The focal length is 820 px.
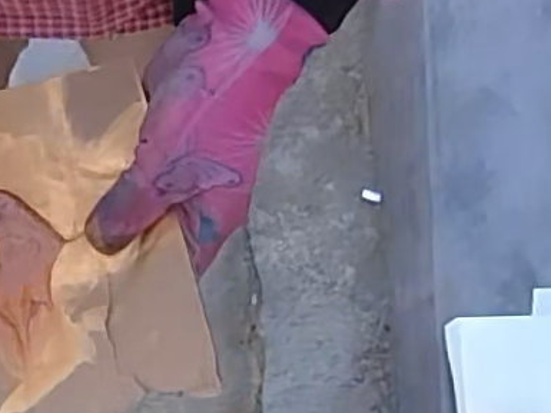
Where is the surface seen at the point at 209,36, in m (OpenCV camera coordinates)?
(-0.026, -0.067, 0.327)

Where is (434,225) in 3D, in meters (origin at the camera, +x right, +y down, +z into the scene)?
(0.191, 0.023, 1.060)

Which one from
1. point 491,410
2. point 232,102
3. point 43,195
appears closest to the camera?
point 232,102

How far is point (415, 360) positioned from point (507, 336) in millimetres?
129

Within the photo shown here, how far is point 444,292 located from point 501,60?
29.5 centimetres

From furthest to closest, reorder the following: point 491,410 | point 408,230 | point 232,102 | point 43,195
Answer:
point 408,230 > point 491,410 > point 43,195 > point 232,102

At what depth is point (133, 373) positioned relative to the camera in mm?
333

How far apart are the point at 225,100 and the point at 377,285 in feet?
3.13

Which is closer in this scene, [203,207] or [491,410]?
[203,207]

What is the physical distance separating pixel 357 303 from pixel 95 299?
924mm

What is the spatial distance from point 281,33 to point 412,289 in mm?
842

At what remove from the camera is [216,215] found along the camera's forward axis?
346mm

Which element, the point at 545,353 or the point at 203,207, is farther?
the point at 545,353

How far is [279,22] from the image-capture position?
318 mm

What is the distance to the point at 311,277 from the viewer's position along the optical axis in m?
1.25

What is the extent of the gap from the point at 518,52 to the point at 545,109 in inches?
3.07

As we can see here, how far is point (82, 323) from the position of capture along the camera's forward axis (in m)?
0.34

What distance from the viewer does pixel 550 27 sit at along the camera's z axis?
1.09 meters

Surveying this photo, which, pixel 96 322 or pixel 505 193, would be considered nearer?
pixel 96 322

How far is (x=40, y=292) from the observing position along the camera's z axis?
0.35 metres

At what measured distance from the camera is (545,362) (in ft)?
3.42

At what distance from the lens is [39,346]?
0.34 metres

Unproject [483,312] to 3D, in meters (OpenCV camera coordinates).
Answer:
(0.246, 0.129, 1.049)
